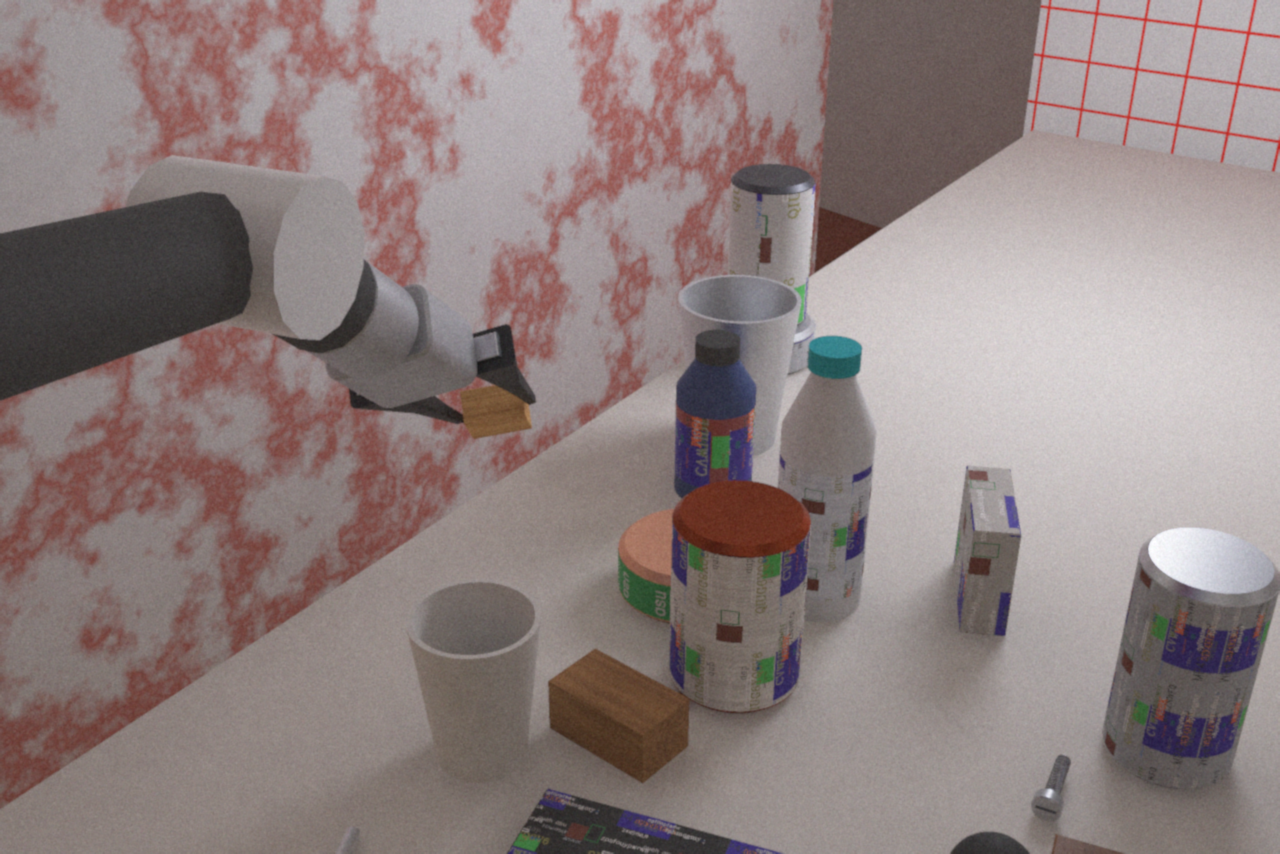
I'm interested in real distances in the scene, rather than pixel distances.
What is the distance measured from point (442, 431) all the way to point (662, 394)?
1.228ft

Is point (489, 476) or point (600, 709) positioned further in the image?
point (489, 476)

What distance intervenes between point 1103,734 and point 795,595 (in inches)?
7.09

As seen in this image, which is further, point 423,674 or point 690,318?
point 690,318

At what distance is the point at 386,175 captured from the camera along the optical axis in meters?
1.25

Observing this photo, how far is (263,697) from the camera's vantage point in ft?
2.56

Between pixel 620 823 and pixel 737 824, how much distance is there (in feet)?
0.20

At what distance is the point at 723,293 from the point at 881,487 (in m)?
0.18

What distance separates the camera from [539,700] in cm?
78.1

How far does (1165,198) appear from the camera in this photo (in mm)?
1534

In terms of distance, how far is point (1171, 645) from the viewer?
0.68 metres

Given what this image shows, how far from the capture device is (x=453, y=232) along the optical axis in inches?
52.94

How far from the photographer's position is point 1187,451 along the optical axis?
3.397ft

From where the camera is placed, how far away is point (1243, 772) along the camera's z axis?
0.73 m

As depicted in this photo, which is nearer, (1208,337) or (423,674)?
(423,674)

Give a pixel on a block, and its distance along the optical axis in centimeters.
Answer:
(493, 412), 87.0 centimeters

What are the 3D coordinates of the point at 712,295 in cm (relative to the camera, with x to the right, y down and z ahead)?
(5.3, -9.7, 103.3)

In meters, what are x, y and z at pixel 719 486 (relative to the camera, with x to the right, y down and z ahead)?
(0.044, 0.033, 0.772)
